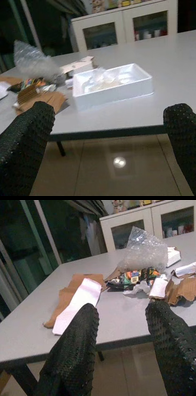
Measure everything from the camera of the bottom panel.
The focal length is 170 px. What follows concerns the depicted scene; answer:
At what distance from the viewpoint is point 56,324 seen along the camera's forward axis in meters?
0.308

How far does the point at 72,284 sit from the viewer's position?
1.541 ft

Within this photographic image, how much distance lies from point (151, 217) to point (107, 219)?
12.16 inches

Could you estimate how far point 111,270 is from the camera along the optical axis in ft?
1.859

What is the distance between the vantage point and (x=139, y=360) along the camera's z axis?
103.8 centimetres

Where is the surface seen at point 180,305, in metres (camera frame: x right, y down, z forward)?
(0.138, 0.014, 0.268)

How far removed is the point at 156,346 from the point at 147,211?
1.232 m

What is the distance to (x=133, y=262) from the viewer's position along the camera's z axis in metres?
0.372

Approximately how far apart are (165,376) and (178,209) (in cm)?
132.1

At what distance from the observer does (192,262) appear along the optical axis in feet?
1.407

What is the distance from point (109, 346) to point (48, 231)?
1.506m

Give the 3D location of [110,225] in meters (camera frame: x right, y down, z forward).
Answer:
(0.089, -0.502, 1.138)

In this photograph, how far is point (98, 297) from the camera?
381 mm

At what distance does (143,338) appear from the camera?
23.2cm

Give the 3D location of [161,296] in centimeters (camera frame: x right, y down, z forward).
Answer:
(11.0, -0.2, 28.0)

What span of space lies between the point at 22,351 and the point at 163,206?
121.5cm

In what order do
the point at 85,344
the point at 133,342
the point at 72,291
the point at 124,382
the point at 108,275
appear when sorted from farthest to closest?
the point at 124,382, the point at 108,275, the point at 72,291, the point at 133,342, the point at 85,344

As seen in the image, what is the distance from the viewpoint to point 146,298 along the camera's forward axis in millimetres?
320

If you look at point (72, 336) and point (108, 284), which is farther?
point (108, 284)

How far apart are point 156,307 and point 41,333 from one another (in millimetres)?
274

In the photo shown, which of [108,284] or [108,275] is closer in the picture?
[108,284]

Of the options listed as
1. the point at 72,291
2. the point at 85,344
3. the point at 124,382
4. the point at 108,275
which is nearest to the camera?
the point at 85,344

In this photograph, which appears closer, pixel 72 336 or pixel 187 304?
pixel 72 336
